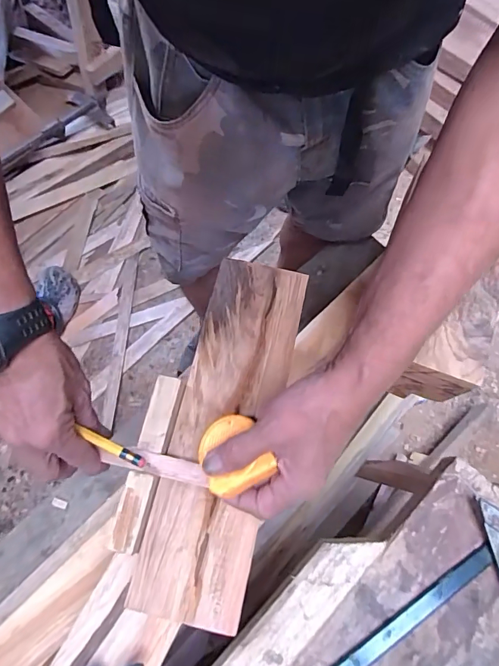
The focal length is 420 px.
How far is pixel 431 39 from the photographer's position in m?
0.416

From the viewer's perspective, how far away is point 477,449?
1.043 metres

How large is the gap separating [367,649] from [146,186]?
58.1 cm

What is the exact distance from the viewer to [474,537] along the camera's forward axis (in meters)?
0.437

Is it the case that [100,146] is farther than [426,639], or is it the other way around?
[100,146]

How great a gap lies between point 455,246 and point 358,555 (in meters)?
0.334

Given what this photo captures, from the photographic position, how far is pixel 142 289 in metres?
1.230

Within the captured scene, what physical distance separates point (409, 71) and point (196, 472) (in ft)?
1.476

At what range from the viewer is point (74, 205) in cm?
126.1

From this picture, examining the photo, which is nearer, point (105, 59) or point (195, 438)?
point (195, 438)

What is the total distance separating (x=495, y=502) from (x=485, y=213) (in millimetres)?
342

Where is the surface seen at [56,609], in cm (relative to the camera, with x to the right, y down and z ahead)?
(-24.4, 35.1, 53.2)

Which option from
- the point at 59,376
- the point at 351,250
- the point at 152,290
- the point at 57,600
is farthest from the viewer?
the point at 152,290

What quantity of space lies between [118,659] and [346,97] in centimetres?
63.0

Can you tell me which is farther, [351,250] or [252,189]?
[351,250]

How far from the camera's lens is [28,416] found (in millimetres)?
334

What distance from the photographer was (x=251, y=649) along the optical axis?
40.9 cm

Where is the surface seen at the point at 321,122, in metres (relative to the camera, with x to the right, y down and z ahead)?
(0.079, -0.231, 0.460)

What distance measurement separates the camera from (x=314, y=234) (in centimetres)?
76.8

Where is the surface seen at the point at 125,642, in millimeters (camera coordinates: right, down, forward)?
(-130, 325, 441)

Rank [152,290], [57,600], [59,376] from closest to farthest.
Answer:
[59,376] → [57,600] → [152,290]

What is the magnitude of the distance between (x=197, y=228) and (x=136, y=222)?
0.793 metres

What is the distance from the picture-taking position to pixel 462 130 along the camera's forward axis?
0.894 feet
